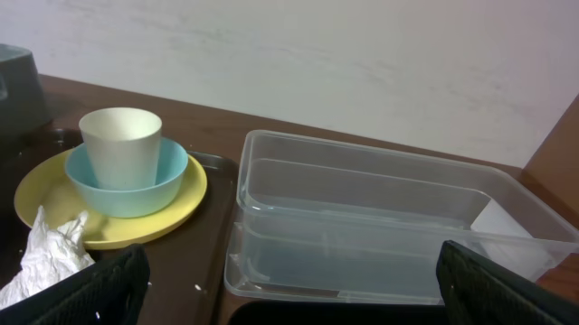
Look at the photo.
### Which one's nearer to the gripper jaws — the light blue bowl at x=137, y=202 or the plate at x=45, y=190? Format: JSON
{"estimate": "light blue bowl"}

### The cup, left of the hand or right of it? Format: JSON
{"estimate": "left"}

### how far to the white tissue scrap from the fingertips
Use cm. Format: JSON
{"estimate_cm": 21.8}

